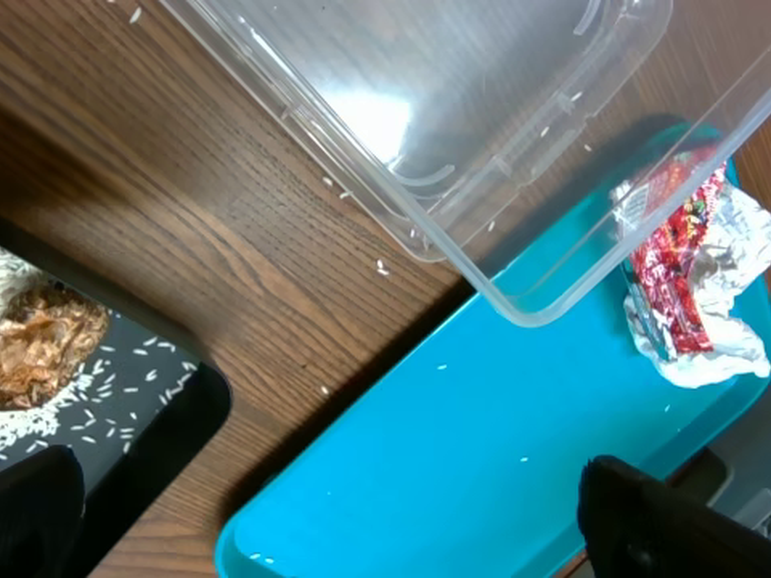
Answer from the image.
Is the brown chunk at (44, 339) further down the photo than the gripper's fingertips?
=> no
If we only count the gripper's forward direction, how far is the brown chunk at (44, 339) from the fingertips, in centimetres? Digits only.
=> 11.5
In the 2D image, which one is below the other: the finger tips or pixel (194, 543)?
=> pixel (194, 543)
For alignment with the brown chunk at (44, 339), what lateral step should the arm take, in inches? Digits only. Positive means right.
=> -4.7
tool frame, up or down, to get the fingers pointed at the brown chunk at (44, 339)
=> down
